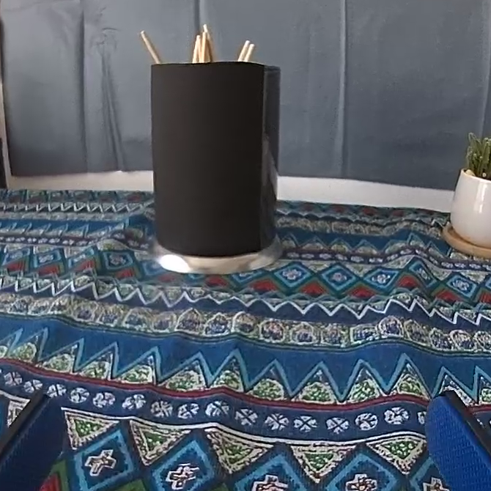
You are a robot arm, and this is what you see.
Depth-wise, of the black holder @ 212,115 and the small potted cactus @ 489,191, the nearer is the black holder.
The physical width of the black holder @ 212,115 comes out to 10 centimeters.
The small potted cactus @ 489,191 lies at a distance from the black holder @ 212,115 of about 27 centimeters.
